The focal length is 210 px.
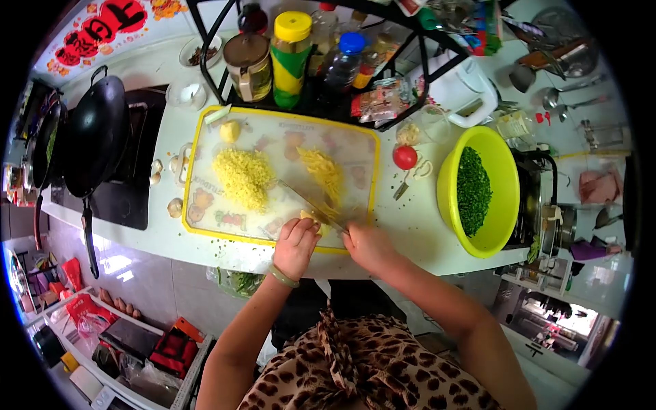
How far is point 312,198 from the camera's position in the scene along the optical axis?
1.496ft

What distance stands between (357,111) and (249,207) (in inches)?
12.82

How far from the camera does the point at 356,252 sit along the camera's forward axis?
366 mm

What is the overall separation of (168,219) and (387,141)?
0.588 meters

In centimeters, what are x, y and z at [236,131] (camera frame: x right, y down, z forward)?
(-17.7, -15.4, 40.8)

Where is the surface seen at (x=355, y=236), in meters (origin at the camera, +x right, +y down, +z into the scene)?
(0.064, 0.060, 0.371)

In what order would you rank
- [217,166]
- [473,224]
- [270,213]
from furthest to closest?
[473,224] → [270,213] → [217,166]

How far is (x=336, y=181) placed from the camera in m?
0.437

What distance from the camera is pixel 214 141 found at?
410 millimetres

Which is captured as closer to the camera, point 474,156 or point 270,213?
point 270,213

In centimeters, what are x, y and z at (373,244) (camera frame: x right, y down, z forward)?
(9.4, 7.2, 35.6)

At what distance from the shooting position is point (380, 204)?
0.498m

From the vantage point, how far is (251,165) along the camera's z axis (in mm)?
416

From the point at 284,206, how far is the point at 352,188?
0.157 metres

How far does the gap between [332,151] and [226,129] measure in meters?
0.238

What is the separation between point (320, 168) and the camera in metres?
0.430

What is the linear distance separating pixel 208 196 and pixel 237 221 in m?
0.087

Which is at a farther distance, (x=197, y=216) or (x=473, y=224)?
(x=473, y=224)

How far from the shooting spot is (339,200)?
1.532ft

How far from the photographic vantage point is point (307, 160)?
1.465 feet

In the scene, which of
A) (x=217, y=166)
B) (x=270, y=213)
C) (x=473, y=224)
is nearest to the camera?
(x=217, y=166)

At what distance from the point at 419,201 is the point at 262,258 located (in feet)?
1.387
